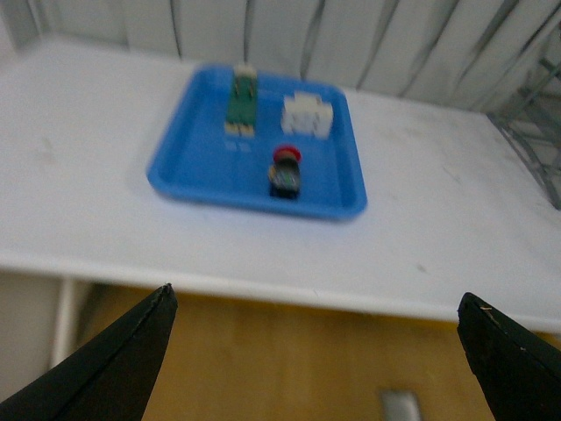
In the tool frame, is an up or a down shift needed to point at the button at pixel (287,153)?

The gripper should go down.

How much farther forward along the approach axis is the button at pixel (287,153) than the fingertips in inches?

14.3 inches or so.

